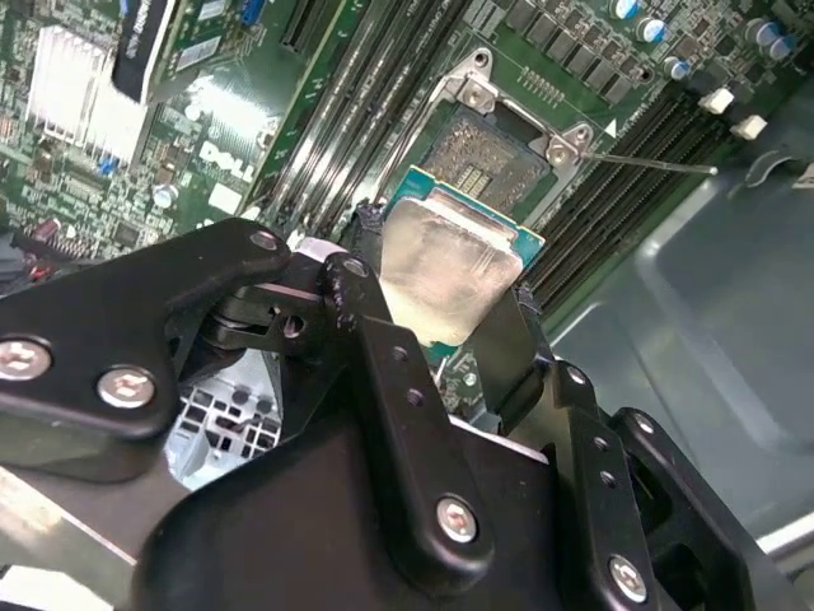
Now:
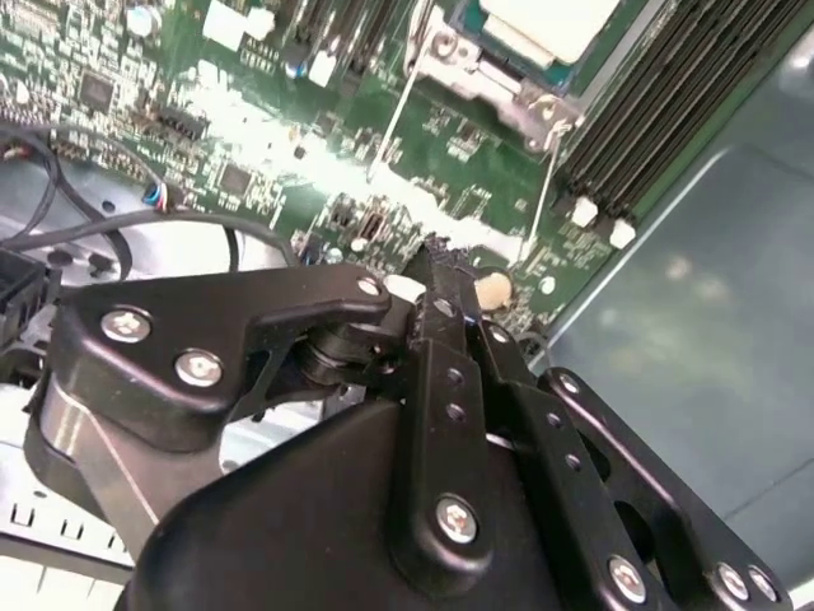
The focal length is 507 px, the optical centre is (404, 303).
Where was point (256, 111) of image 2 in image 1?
hidden
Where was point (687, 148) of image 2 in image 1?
[574, 295]
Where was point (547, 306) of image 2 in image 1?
[470, 393]
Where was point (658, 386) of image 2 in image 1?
hidden
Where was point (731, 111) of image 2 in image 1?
[606, 273]
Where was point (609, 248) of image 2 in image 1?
hidden
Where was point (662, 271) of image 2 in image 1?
hidden
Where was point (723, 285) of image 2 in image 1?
hidden
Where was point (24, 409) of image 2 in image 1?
hidden
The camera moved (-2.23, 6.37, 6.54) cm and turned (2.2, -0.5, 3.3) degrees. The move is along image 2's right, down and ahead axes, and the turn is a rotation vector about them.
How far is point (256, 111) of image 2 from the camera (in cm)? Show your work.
In image 1: hidden, so can't triangulate
Estimated depth ≈ 19.5 cm
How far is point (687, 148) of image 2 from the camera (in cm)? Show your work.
In image 1: (574, 295)
Lens distortion: small
With the camera's turn undone = (574, 295) rotated by (-2.2, 0.5, -3.3) degrees = (579, 305)
Disparity in y = 305 − 148 = 157 px
Pixels from centre = 305 − 303 = 2 px
Depth = (focal length × move down − pixels from centre × move ahead) ÷ disparity = (507 × 6.37 − 2 × 6.54) ÷ 157 = (3229.59 − 13.08) ÷ 157 = 3216.51 ÷ 157 = 20.5 cm
